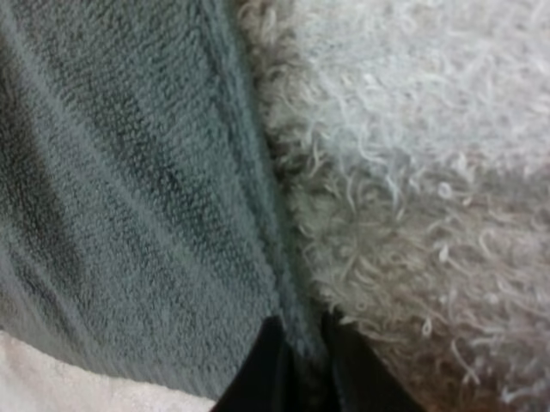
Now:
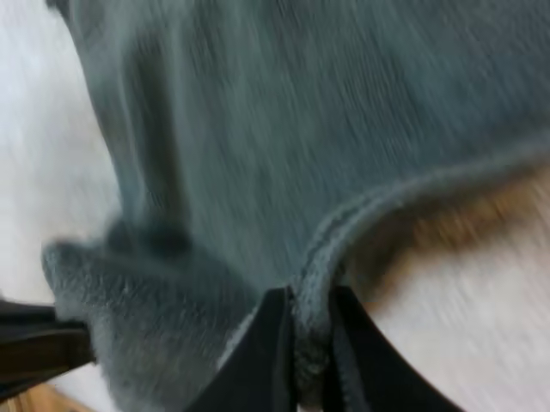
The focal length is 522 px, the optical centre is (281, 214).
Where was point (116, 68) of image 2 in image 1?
out of view
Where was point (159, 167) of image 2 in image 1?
out of view
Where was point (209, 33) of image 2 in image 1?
out of view
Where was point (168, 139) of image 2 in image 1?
out of view
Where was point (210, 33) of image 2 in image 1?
out of view
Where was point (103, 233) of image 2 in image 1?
out of view
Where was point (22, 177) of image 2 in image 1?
out of view
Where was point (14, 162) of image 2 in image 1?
out of view
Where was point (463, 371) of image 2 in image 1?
out of view
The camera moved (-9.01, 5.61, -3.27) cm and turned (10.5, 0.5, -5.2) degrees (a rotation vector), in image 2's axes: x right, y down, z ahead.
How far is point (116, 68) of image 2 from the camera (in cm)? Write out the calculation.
Match in image 1: out of view, so can't triangulate
Depth ≈ 30.2 cm
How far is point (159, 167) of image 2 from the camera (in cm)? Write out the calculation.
Match in image 1: out of view, so can't triangulate
Depth ≈ 30.3 cm
